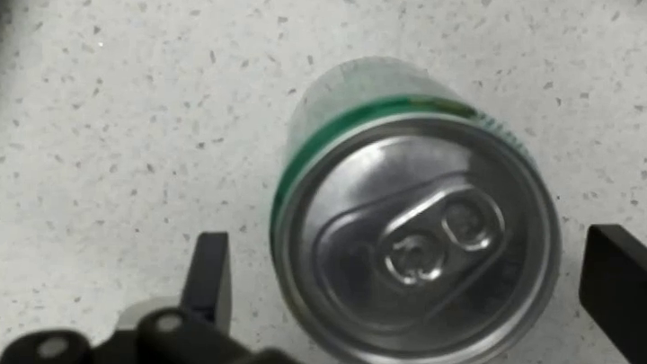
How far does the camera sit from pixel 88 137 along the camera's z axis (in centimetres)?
22.3

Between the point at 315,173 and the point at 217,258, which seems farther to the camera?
the point at 217,258

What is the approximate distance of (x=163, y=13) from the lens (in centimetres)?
21.3

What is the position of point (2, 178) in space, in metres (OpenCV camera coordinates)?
(-0.114, -0.001, 0.227)

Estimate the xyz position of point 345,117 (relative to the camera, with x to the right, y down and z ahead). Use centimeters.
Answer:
(0.4, -1.2, 12.7)

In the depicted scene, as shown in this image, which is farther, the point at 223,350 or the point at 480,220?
the point at 480,220

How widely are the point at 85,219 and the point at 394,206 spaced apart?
0.481 feet

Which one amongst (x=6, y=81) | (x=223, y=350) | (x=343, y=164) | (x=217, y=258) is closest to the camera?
(x=223, y=350)

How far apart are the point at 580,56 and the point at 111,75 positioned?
15.5 cm

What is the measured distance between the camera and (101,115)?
22.1 cm

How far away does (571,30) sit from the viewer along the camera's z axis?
0.22 meters

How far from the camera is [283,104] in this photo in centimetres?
22.2

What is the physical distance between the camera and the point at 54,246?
23.4 centimetres

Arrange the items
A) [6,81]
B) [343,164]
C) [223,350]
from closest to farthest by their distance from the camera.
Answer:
1. [223,350]
2. [343,164]
3. [6,81]

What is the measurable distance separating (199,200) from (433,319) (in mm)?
120

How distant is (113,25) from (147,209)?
0.212ft

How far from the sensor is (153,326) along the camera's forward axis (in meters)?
0.11

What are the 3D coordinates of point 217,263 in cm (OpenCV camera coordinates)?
(-2.3, 1.8, 14.1)

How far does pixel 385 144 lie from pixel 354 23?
0.10 meters

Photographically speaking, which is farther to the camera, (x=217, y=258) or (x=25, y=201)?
(x=25, y=201)

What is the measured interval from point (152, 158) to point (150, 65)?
0.106 feet

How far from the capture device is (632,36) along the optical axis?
218 millimetres

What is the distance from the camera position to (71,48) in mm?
215
